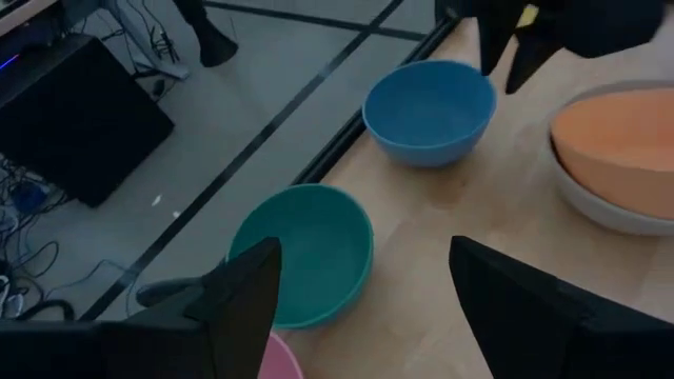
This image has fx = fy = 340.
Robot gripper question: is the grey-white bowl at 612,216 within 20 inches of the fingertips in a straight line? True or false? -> true
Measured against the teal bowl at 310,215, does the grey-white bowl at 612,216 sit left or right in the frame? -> right
